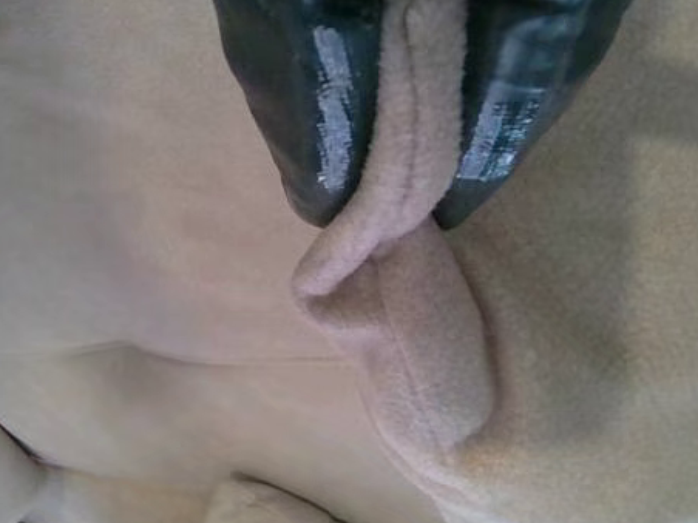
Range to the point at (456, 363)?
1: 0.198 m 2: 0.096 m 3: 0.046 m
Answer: 2: 0.096 m
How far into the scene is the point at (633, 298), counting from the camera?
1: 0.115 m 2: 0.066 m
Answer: 1: 0.115 m
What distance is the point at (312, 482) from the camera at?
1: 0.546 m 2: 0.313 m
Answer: 1: 0.546 m
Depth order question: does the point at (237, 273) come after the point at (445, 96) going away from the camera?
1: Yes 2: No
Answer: 1: Yes
